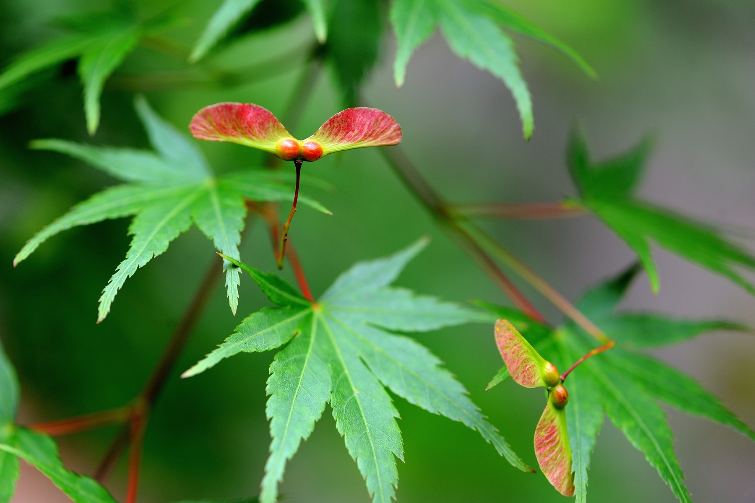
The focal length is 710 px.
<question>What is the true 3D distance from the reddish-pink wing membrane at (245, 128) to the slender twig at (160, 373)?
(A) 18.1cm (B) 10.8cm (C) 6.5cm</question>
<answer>C</answer>
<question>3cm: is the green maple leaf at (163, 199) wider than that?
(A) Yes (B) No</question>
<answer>A</answer>
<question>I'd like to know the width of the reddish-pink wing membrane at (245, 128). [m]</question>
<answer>0.005m</answer>
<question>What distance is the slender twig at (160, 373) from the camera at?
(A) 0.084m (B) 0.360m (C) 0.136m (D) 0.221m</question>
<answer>C</answer>
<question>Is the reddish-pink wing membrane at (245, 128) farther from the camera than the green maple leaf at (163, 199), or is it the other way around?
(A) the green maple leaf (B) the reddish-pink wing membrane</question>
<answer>A</answer>
